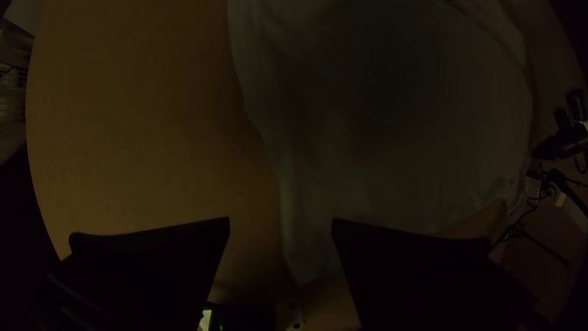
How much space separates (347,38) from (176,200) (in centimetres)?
19.5

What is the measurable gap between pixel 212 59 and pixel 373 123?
140 mm

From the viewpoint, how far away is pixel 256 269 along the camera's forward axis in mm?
172

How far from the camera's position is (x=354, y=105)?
0.16 m

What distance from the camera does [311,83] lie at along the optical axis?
0.15 m

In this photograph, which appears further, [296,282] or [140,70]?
[296,282]

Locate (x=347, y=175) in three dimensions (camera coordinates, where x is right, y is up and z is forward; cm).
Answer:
(5.5, -0.6, 16.9)

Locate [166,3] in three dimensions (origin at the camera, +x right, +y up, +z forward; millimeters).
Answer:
(-101, 146, 124)

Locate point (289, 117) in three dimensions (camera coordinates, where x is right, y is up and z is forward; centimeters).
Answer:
(0.6, 3.7, 15.5)

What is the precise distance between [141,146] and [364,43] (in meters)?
0.21

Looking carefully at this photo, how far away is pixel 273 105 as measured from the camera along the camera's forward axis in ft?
0.50

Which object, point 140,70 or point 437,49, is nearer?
point 140,70

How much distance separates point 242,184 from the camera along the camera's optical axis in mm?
158

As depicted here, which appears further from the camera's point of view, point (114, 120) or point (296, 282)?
point (296, 282)

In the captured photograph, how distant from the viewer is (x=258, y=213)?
164mm

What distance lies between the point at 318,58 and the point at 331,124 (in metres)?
0.05

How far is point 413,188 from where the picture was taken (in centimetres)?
18.1

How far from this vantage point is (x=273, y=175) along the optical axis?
0.527 feet

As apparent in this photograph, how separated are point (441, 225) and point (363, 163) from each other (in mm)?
147

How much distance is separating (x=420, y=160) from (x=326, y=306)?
0.18 m

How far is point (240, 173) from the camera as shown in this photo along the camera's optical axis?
0.515 ft
